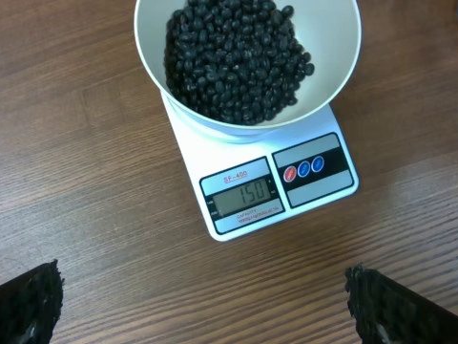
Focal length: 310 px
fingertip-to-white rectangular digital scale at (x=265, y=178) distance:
20.4 cm
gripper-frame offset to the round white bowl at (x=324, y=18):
Right by 9.6 cm, up by 7.5 cm and forward by 22.3 cm
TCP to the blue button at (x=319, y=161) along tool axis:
19.9 cm
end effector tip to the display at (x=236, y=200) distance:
19.4 cm
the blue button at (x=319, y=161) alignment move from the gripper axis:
Right by 10.2 cm and down by 4.8 cm
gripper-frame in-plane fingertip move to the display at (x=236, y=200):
Right by 2.2 cm and down by 7.7 cm
